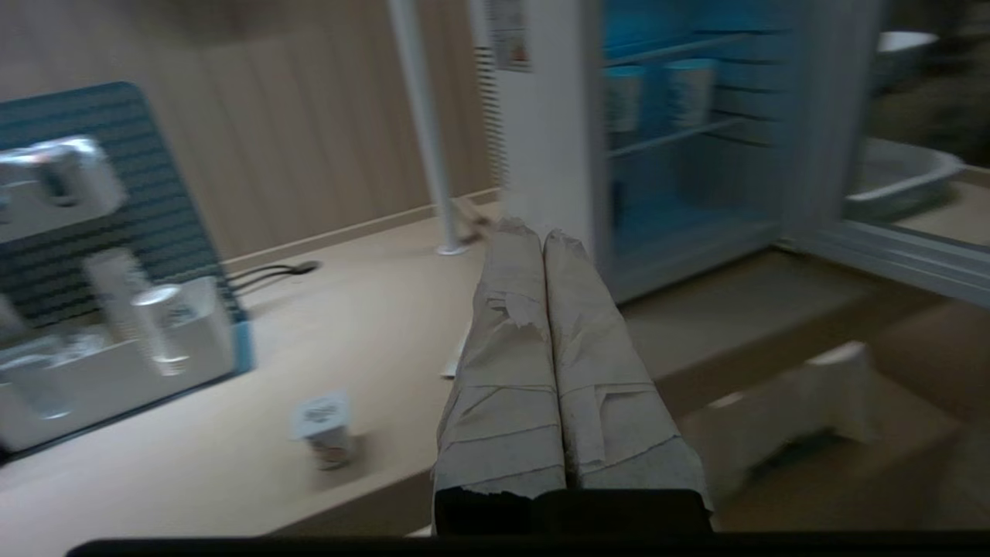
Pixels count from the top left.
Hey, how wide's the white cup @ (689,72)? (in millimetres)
63
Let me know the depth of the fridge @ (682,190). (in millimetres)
933
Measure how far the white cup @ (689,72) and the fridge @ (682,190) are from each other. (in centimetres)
25.5
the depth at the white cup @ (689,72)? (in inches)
28.6
